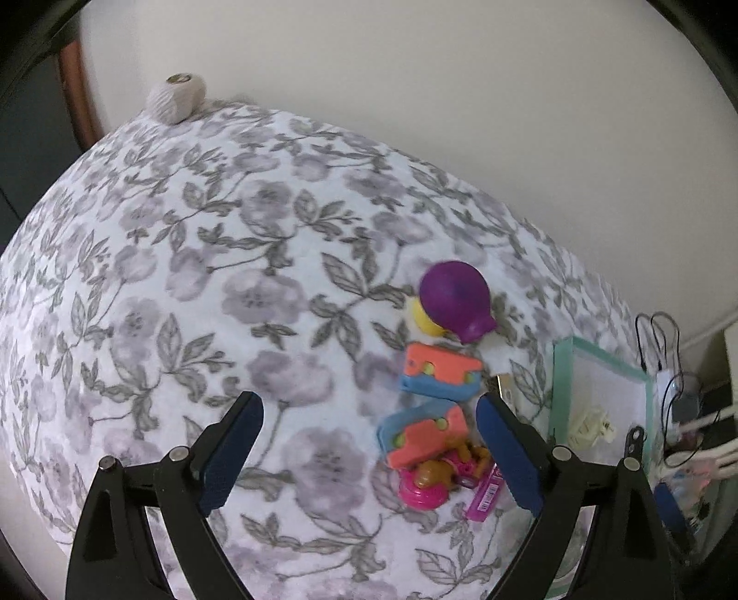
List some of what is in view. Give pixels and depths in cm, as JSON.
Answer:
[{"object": "pink tube", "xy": [485, 496], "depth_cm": 18.7}, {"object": "purple round toy", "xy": [455, 300], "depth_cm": 20.4}, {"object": "floral bedspread", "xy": [193, 258], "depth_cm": 24.0}]

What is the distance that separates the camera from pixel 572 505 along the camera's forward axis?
0.147 ft

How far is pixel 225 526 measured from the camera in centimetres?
15.4

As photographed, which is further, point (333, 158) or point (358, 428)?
point (333, 158)

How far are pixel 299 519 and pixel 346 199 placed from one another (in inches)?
12.58

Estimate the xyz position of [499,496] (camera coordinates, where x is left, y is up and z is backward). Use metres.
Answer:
(-0.120, -0.164, -0.201)

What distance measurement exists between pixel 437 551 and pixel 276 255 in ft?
1.013

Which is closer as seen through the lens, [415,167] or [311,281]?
[311,281]

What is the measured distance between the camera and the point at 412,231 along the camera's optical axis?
0.990 feet

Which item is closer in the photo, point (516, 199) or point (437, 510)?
point (437, 510)

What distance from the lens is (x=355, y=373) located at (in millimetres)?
228

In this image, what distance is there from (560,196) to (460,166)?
167 millimetres

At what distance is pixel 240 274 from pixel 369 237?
0.445 feet

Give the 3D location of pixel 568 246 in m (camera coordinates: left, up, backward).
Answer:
(-0.345, 0.122, -0.386)

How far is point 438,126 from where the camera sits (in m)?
0.341

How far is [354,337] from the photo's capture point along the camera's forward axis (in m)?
0.240

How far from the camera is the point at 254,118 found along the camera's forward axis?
356 millimetres

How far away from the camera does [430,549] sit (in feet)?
0.572
